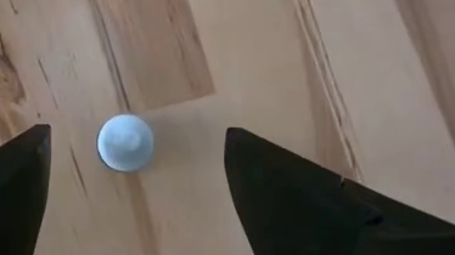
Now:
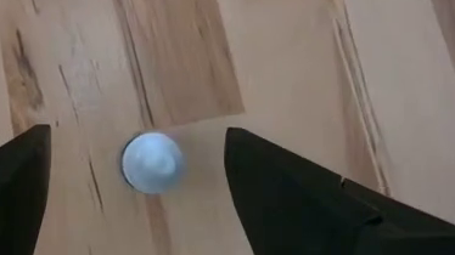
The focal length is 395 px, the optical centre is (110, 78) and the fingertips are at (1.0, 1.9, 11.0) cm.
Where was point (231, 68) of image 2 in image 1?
[201, 52]
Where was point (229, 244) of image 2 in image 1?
[208, 217]
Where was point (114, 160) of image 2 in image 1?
[95, 145]
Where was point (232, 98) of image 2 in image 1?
[204, 81]
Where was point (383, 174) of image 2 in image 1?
[350, 146]
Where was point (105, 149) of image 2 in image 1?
[85, 136]
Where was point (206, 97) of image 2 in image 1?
[178, 81]
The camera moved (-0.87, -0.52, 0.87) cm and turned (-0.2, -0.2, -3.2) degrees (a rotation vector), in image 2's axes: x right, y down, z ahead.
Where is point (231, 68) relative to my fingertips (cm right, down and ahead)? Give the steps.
In image 1: (201, 52)
Lens distortion: small
With the camera's turn undone = (201, 52) rotated by (0.2, 0.2, 3.2) degrees = (204, 56)
Shift in x = 204 - 231 = -27 px
Pixels from centre = 204 - 110 = 94 px
Depth = (focal length * move right - pixels from centre * move ahead) / shift = (395 * (-0.87) - 94 * 0.87) / (-27) = (-343.65 - 81.78) / (-27) = -425.43 / (-27) = 15.8 cm
Right of the camera = (x - centre x) * depth / focal length = (231 - 110) * 15.8 / 395 = 4.8 cm
Down from the camera = (y - centre y) * depth / focal length = (68 - 78) * 15.8 / 395 = -0.4 cm
Offset = (right, down, depth) - fingertips = (4.8, -0.4, 15.8) - (1.0, 1.9, 11.0) = (3.8, -2.3, 4.8) cm
If I closed now, would that point be between the fingertips? no
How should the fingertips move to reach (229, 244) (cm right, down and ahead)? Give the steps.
In image 1: (208, 217)
Lens distortion: small
With the camera's turn undone = (208, 217) rotated by (0.2, 0.2, 3.2) degrees = (201, 221)
Shift in x = 201 - 229 = -28 px
Pixels from centre = 201 - 110 = 91 px
Depth = (focal length * move right - pixels from centre * move ahead) / shift = (395 * (-0.87) - 91 * 0.87) / (-28) = (-343.65 - 79.17) / (-28) = -422.82 / (-28) = 15.1 cm
Right of the camera = (x - centre x) * depth / focal length = (229 - 110) * 15.1 / 395 = 4.5 cm
Down from the camera = (y - centre y) * depth / focal length = (244 - 78) * 15.1 / 395 = 6.3 cm
Offset = (right, down, depth) - fingertips = (4.5, 6.3, 15.1) - (1.0, 1.9, 11.0) = (3.5, 4.4, 4.1) cm
If I closed now, would that point be between the fingertips? no
